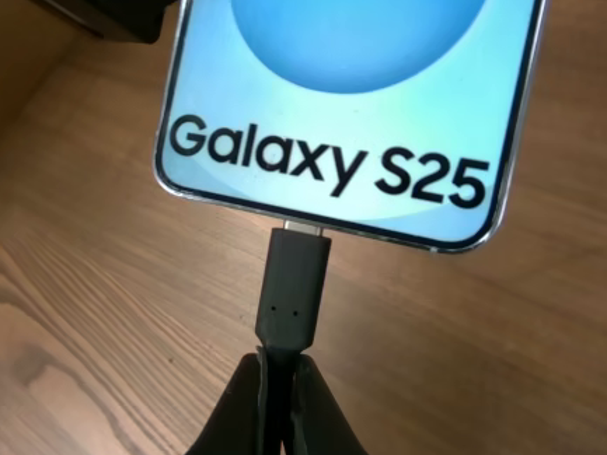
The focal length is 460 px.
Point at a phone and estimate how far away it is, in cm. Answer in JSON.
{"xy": [349, 76], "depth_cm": 8.9}
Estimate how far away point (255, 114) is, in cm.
9.4
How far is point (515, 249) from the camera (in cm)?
39.7
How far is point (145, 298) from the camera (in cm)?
49.4
